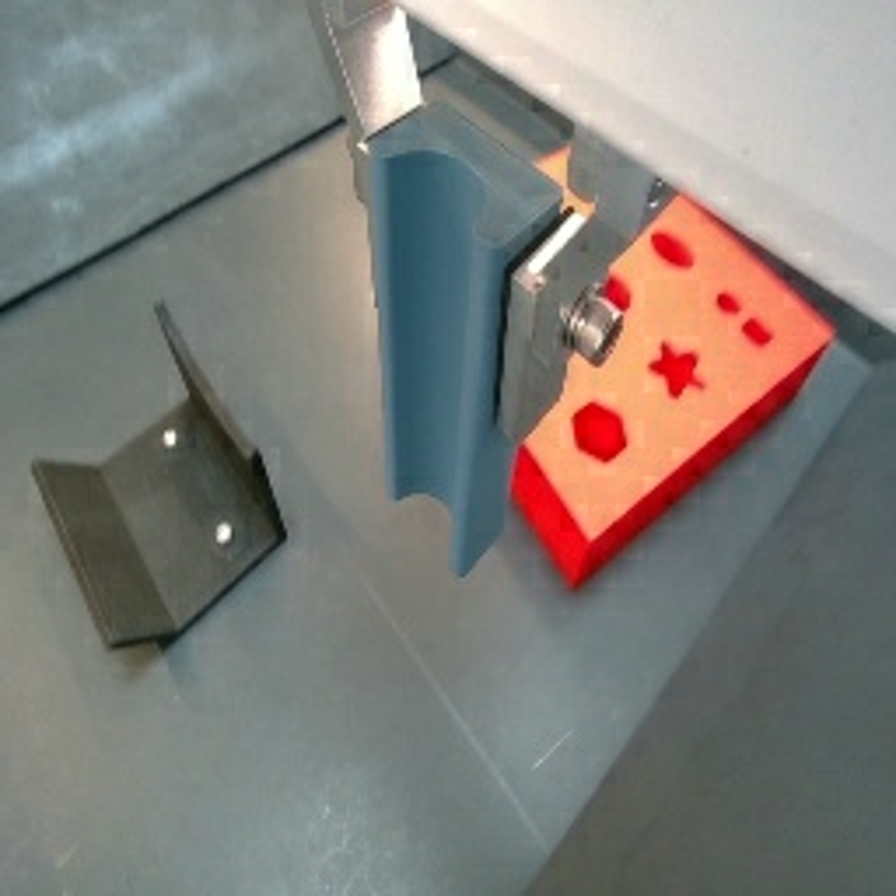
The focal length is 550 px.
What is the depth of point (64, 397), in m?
0.409
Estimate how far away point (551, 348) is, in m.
0.115
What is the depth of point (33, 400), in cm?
40.6
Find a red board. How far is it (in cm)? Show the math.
Location: (715, 344)
Edges: (528, 515), (764, 266)
Size in the image = √((764 - 528)² + (515 - 266)²) = 343 px
Actual size ≈ 23.5 cm
Depth = focal length × actual size / size in the image = 550 × 23.5 / 343 = 37.7 cm
